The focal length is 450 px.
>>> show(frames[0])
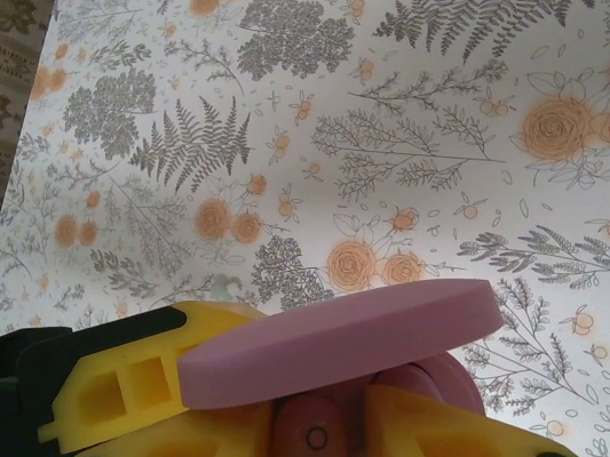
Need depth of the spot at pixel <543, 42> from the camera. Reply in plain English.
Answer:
The spot at pixel <543, 42> sits about 0.310m away.
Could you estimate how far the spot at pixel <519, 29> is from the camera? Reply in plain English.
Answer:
About 0.319m from the camera.
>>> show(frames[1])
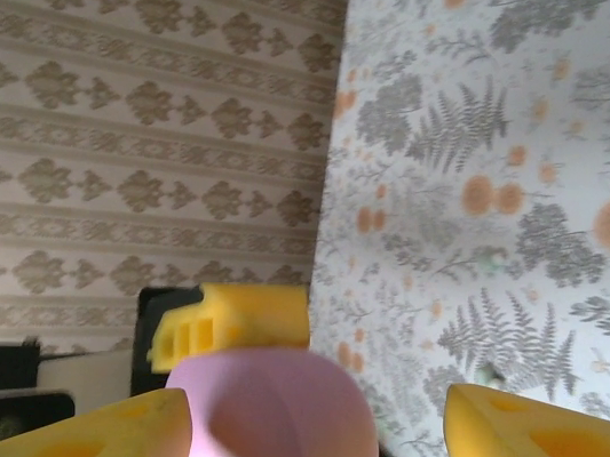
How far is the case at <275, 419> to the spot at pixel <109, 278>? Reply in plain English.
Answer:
Roughly 0.720m.
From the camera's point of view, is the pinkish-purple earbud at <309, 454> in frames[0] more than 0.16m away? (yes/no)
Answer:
No.
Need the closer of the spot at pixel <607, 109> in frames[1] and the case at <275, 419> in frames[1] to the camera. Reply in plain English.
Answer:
The nearer one is the case at <275, 419> in frames[1].
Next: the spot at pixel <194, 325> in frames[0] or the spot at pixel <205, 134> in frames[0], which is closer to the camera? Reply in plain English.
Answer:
Going with the spot at pixel <194, 325> in frames[0].
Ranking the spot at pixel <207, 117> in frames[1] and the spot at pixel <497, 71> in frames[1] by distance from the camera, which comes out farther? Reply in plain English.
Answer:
The spot at pixel <207, 117> in frames[1], it's more distant.
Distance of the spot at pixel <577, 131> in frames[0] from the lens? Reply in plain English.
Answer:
The camera is 0.291m from the spot at pixel <577, 131> in frames[0].
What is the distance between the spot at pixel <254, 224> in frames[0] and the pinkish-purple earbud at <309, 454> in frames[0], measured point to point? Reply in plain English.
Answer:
Around 0.326m.
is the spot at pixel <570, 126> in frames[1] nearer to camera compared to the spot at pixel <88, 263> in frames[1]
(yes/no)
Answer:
Yes.
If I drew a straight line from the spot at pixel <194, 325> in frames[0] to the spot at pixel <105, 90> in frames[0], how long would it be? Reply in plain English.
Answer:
I get 0.504m.
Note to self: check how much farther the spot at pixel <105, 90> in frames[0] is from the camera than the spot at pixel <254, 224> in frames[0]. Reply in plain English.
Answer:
Looks like 0.126m.
